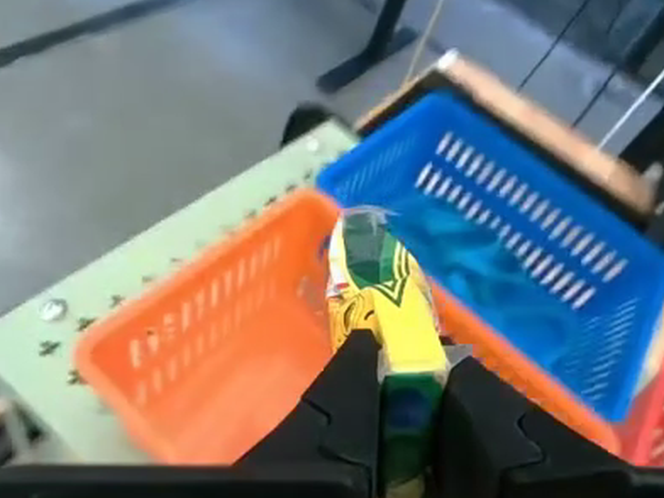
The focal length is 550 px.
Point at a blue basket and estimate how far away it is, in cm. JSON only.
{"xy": [441, 156], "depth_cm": 31.0}
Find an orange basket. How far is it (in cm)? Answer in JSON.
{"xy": [204, 359], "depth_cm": 22.0}
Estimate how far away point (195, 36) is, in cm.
206.4
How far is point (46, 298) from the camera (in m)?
0.217
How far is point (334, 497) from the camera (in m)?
0.035
